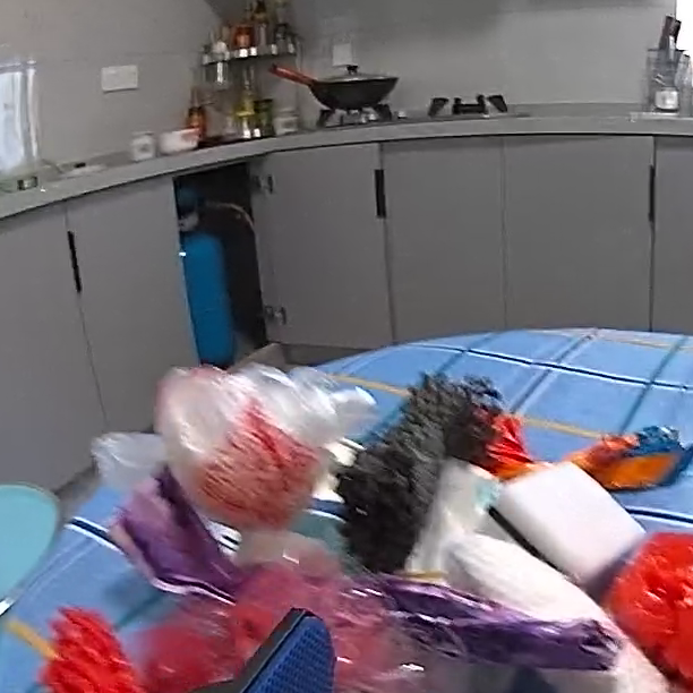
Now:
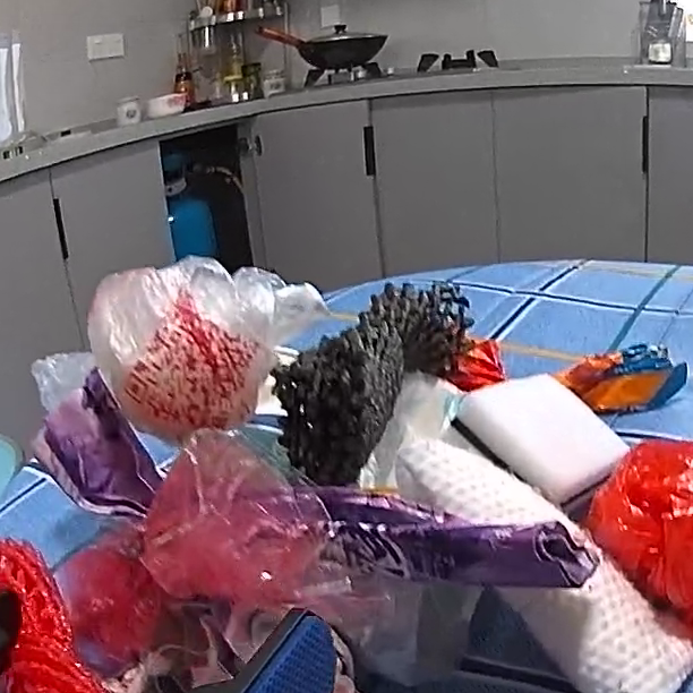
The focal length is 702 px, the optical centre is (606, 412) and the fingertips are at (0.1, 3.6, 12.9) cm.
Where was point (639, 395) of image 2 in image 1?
[651, 475]
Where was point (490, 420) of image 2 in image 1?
[522, 509]
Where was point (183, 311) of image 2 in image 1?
[252, 418]
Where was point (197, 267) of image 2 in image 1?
[261, 375]
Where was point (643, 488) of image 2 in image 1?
[660, 577]
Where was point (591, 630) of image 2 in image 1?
out of view
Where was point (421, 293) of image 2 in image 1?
[456, 387]
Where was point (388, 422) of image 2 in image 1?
[430, 510]
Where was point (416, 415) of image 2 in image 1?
[453, 500]
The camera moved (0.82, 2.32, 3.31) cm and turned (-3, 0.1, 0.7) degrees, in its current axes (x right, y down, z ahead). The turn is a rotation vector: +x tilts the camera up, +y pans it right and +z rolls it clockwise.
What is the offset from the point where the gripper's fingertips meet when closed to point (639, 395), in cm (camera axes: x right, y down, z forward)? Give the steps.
Same point in image 1: (651, 475)
Lens distortion: small
Without the rotation = (651, 475) rotated by (3, -0.1, -0.7) degrees = (650, 438)
Parallax in y = 438 − 395 = 43 px
Pixels from centre = 438 − 412 = 26 px
Depth = (focal length × move down − pixels from centre × move ahead) ÷ parallax = (702 × 2.32 − 26 × 3.31) ÷ 43 = (1628.64 − 86.06) ÷ 43 = 1542.58 ÷ 43 = 35.9 cm
Right of the camera = (x − centre x) × depth ÷ focal length = (639 − 606) × 35.9 ÷ 702 = 1.7 cm
Down from the camera = (y − centre y) × depth ÷ focal length = (395 − 412) × 35.9 ÷ 702 = -0.9 cm
From the fingertips = (right, down, depth) − fingertips = (1.7, -0.9, 35.9) − (0.1, 3.6, 12.9) = (1.6, -4.5, 23.0) cm
If I closed now, would that point be between the fingertips? no
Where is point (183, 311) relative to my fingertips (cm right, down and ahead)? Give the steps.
Same point in image 1: (252, 418)
Lens distortion: too large to triangulate
Estimated depth ≈ 18.4 cm
Right of the camera ≈ -12.9 cm
Down from the camera ≈ -3.1 cm
From the fingertips = (right, down, depth) − fingertips = (-12.9, -3.1, 18.4) − (0.1, 3.6, 12.9) = (-13.0, -6.7, 5.5) cm
If I closed now, would that point be between the fingertips? no
